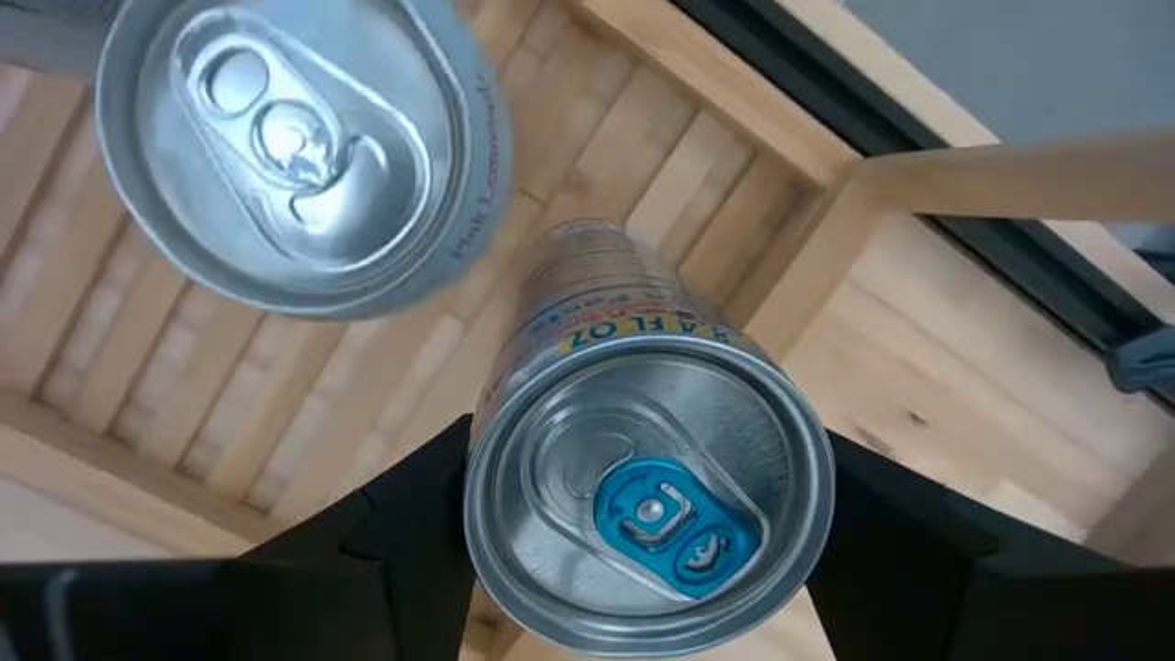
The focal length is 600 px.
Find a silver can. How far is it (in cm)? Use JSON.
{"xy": [303, 127], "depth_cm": 9.0}
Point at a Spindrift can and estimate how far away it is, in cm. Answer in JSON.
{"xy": [650, 485], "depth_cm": 8.0}
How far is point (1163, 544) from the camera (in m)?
0.267
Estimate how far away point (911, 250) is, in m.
0.237
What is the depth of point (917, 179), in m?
0.190
